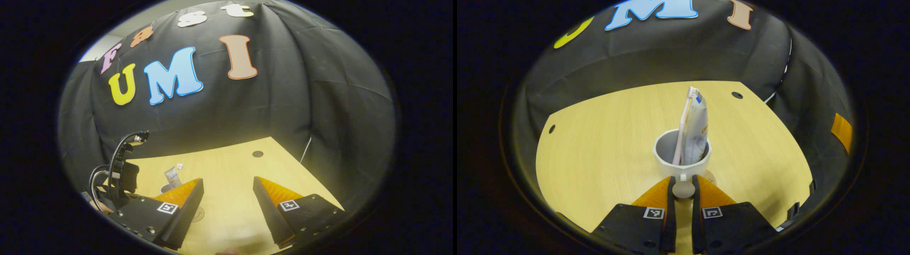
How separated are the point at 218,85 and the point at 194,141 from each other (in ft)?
1.24

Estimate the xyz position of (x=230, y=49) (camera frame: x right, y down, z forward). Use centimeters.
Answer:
(1.9, -48.4, 45.1)

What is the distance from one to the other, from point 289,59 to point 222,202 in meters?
0.83

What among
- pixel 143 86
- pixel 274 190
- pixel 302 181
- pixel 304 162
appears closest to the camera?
pixel 274 190

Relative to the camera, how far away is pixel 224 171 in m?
0.45

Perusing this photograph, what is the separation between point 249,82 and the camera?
1.733ft

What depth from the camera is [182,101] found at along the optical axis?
55.9 centimetres

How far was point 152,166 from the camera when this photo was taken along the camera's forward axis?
52.6 cm

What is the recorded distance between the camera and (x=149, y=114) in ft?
1.94

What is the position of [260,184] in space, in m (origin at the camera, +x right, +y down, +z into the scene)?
(0.042, 0.074, 0.122)

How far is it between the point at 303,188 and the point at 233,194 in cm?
24.1

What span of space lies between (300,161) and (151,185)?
0.92m

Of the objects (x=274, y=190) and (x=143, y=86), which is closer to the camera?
(x=274, y=190)

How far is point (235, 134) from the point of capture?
0.64m

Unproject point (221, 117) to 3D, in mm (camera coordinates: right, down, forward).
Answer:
(-27, -81, 595)

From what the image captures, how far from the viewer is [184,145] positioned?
2.160 feet

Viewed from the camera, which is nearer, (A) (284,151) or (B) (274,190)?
(B) (274,190)

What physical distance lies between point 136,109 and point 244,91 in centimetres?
70.0

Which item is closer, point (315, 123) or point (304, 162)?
point (315, 123)

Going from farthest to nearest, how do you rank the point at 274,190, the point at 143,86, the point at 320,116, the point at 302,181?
the point at 143,86
the point at 320,116
the point at 302,181
the point at 274,190

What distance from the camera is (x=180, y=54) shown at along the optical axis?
45.4 centimetres

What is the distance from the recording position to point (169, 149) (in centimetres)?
67.0

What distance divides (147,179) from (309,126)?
0.98 m
